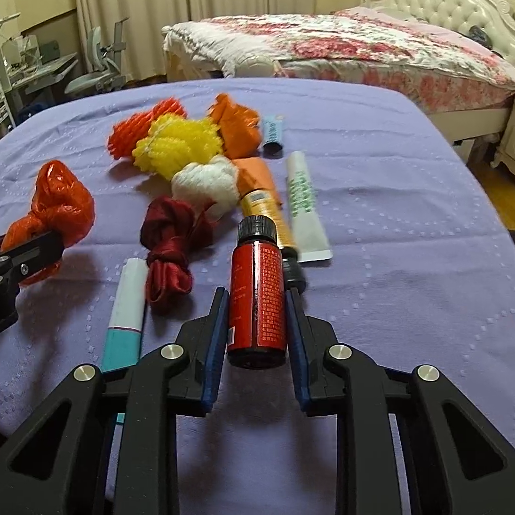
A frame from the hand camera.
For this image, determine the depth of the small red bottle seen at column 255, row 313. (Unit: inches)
4.0 inches, roughly.

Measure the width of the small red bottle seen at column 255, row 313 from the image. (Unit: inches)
Roughly 0.8 inches.

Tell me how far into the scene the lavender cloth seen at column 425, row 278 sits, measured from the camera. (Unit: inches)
Depth: 6.1 inches.

